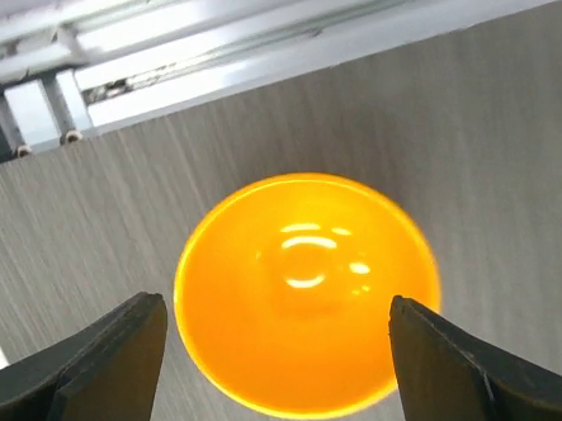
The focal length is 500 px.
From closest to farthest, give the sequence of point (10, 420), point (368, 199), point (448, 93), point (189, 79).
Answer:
point (10, 420)
point (368, 199)
point (448, 93)
point (189, 79)

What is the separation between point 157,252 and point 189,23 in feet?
0.40

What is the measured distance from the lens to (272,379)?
22.6 centimetres

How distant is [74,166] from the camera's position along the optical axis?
25.5 cm

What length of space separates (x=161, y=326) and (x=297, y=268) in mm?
113

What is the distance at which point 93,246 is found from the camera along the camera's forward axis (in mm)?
265

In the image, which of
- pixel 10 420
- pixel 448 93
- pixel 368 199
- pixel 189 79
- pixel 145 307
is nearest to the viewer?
pixel 10 420

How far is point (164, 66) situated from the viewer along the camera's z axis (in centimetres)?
26.6

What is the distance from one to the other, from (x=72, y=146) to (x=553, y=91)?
0.775 feet

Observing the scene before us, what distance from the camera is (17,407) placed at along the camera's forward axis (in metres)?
0.07

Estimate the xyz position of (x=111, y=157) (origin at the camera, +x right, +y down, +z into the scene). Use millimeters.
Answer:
(-85, -26, 254)

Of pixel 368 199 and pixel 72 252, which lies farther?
pixel 72 252

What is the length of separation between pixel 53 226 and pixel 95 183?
0.111 ft

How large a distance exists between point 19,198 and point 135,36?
105mm

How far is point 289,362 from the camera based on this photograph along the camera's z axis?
234 mm

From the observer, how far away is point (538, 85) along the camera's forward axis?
23.8 cm

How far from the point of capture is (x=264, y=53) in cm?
25.5

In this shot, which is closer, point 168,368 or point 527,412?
point 527,412

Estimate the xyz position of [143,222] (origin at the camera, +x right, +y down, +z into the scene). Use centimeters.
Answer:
(-7.1, 0.7, 26.0)

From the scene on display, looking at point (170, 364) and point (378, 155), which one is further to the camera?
point (170, 364)

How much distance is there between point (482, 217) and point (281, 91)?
120mm

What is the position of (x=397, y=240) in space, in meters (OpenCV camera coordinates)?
(0.050, 0.013, 0.213)

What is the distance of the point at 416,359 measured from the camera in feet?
0.38
